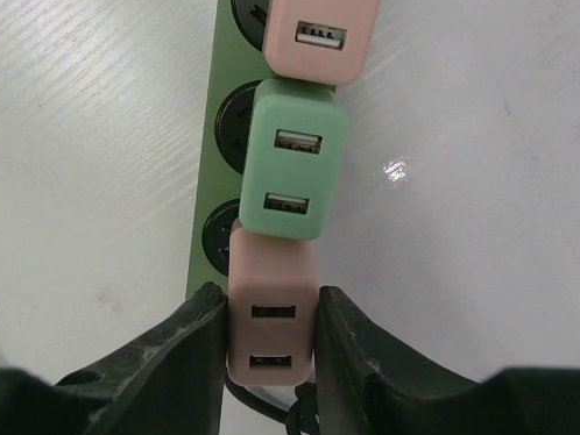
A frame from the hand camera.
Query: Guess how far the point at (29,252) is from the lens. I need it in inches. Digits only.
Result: 8.4
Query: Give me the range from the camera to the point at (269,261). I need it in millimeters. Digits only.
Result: 128
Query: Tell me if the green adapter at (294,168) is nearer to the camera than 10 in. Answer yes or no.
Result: yes
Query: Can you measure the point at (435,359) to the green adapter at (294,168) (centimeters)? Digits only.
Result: 17.0
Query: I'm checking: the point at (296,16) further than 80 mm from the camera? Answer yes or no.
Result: yes
